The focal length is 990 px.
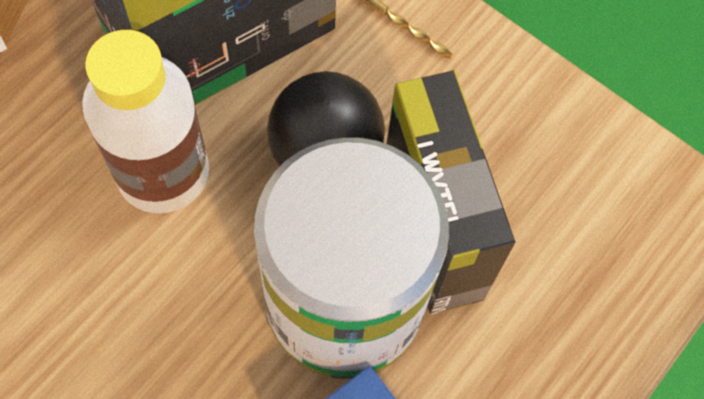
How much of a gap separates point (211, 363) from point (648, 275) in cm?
21.5

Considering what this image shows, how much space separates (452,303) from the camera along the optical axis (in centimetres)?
46.6

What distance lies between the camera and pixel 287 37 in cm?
50.9

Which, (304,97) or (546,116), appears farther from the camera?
(546,116)

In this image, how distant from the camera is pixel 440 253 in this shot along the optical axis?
372 millimetres

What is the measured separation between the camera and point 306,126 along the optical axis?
1.478ft

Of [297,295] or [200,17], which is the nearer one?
[297,295]

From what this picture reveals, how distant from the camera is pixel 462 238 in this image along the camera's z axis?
1.309ft

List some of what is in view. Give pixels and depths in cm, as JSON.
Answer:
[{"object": "ball", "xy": [322, 114], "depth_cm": 45.0}, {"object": "box", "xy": [461, 180], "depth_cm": 40.9}, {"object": "can", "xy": [349, 253], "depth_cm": 36.8}]

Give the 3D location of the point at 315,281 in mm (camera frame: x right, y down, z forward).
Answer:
(-13, 30, 364)

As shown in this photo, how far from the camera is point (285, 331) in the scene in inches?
16.54

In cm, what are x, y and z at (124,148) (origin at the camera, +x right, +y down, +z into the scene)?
(-9.7, -2.2, 42.1)

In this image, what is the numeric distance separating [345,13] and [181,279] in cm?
17.0

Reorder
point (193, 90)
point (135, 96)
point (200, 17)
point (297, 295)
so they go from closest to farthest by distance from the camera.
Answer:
1. point (297, 295)
2. point (135, 96)
3. point (200, 17)
4. point (193, 90)

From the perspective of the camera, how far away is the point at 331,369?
0.44 meters

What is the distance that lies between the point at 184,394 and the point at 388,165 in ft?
0.51

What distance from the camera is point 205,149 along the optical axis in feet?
1.65

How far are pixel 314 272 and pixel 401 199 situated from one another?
44 millimetres
